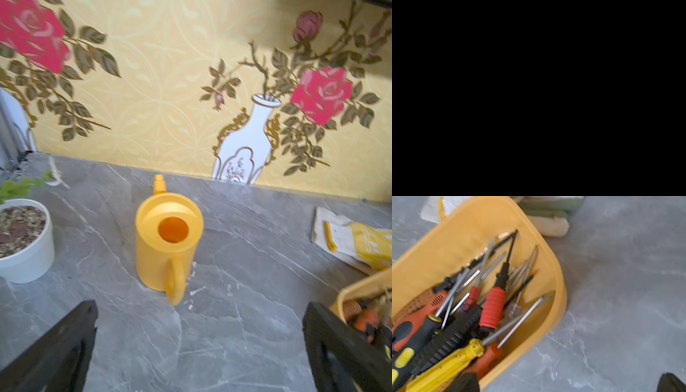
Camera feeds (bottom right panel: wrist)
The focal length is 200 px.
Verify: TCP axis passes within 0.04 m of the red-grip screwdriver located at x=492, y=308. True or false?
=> False.
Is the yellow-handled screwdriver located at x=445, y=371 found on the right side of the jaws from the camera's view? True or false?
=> False.
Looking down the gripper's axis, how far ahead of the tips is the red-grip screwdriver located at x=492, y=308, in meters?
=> About 0.112 m.
